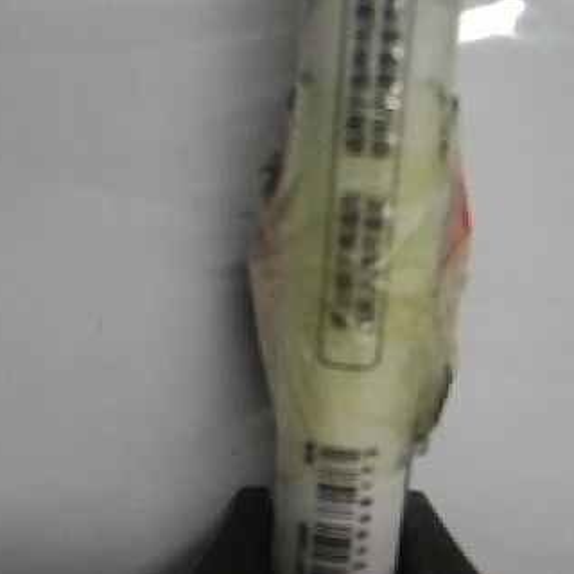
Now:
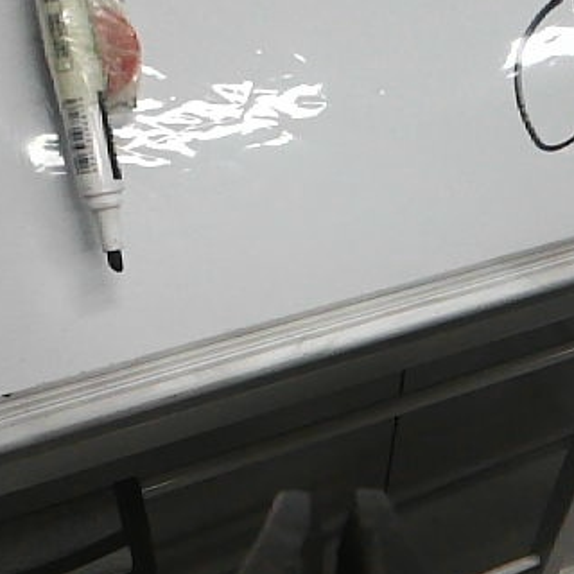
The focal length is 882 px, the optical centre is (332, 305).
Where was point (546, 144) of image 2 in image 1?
out of view
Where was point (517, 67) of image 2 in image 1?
out of view
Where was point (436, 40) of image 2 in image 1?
out of view
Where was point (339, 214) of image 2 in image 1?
out of view
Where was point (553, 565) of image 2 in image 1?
out of view
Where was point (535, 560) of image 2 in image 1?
out of view
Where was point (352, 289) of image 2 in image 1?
out of view
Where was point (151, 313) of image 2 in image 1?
out of view
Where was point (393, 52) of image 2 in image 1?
out of view
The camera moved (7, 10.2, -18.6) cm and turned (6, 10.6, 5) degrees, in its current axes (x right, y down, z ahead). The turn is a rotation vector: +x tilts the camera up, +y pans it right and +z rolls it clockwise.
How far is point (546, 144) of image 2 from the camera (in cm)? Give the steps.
In image 1: out of view, so can't triangulate
Depth: about 36.9 cm
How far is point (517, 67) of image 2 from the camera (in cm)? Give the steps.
In image 1: out of view, so can't triangulate
Depth: about 35.8 cm
